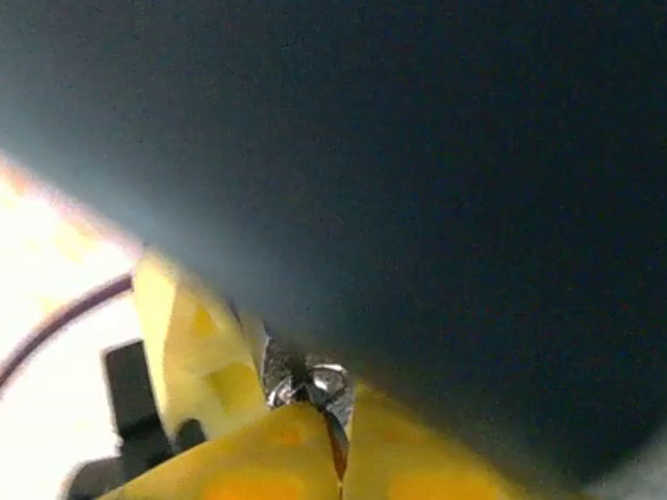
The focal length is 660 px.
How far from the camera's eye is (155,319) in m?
0.118

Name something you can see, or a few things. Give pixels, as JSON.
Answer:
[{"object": "silvery glint", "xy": [326, 380]}]

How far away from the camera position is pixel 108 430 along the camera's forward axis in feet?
2.534

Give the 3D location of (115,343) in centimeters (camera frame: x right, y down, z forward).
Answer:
(-24.3, 10.3, 74.8)

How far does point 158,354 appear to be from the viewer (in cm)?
11.3

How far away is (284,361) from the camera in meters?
0.118

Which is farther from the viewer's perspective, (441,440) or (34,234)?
(34,234)

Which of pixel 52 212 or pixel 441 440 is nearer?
pixel 441 440

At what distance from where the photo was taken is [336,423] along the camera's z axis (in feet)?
0.283

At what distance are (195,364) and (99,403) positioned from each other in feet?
2.340

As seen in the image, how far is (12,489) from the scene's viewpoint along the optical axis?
2.586 ft

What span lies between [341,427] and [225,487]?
0.67 inches

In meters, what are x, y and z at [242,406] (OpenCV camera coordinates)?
(-0.016, 0.028, 0.120)

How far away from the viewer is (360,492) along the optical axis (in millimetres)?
69

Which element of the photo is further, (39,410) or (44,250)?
(39,410)

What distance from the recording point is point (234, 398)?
0.118 metres
